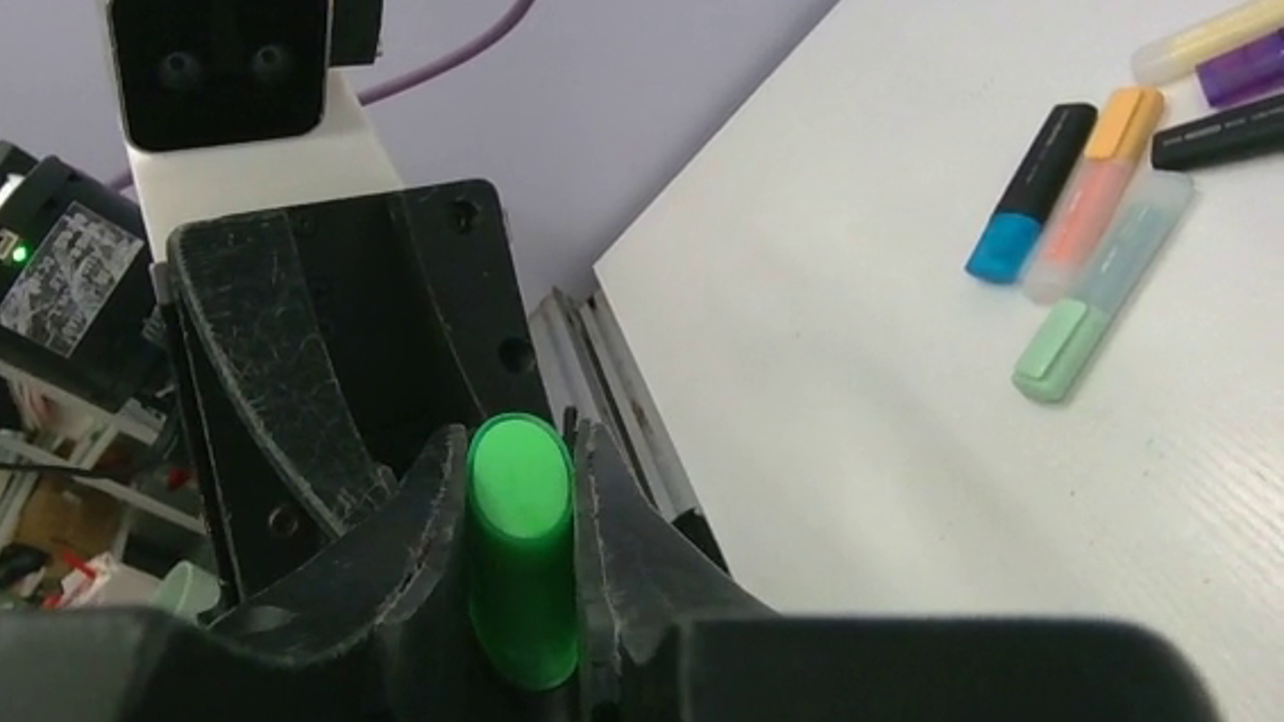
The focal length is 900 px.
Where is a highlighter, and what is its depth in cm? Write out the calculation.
Location: (1130, 116)
Edges: (1040, 303), (1142, 90)
Size in the image = √((1142 - 1040)² + (303 - 90)²) = 236 px
Real size ≈ 11.4 cm
Depth = focal length · real size / size in the image = 900 · 11.4 / 236 = 43.5 cm
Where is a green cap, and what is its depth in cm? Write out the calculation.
Location: (520, 468)
Edges: (517, 414), (526, 686)
Size in the image = √((526 - 517)² + (686 - 414)²) = 272 px
Real size ≈ 3.8 cm
Depth = focal length · real size / size in the image = 900 · 3.8 / 272 = 12.6 cm
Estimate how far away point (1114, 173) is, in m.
0.417
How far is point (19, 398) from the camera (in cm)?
193.2
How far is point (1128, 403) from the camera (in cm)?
36.7
